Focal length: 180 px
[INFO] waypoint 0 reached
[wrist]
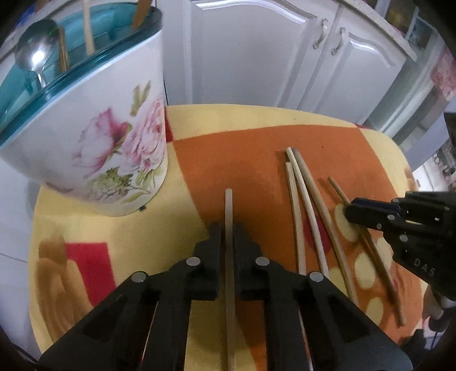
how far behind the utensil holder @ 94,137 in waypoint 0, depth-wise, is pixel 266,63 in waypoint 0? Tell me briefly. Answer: That's about 334 millimetres.
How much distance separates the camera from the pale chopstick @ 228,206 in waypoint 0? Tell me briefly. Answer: Maybe 134 millimetres.
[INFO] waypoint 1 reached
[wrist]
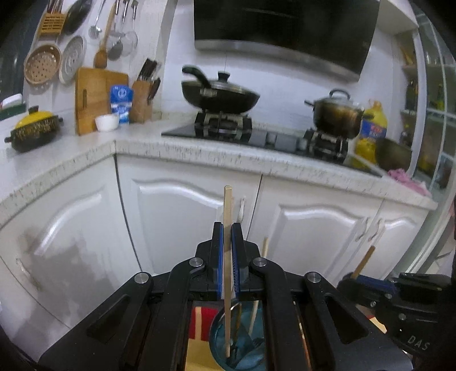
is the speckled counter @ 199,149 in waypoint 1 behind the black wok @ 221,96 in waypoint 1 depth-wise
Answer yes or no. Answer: No
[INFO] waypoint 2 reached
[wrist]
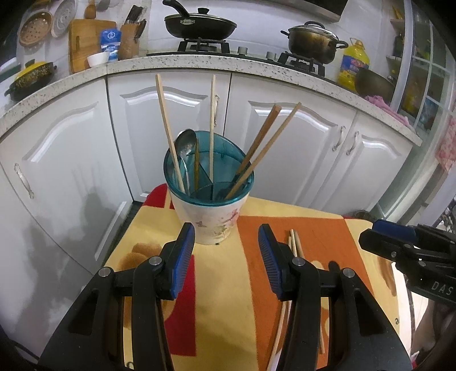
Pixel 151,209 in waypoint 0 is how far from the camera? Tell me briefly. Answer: Depth: 130 millimetres.
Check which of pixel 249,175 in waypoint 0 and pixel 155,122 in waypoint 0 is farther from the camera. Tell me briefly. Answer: Looks like pixel 249,175 in waypoint 0.
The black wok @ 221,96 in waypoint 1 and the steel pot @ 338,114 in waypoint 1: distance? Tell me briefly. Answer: My estimate is 438 millimetres.
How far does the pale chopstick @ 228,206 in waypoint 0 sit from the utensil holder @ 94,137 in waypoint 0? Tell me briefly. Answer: Estimated: 104 millimetres.
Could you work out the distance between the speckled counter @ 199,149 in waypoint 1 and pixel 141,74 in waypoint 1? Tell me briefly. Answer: 613 millimetres
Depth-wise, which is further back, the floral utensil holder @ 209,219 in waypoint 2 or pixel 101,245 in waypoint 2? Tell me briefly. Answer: That's pixel 101,245 in waypoint 2.
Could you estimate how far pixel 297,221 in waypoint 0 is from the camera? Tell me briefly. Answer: 130 millimetres.
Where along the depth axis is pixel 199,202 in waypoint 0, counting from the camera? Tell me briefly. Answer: Maybe 136 millimetres.
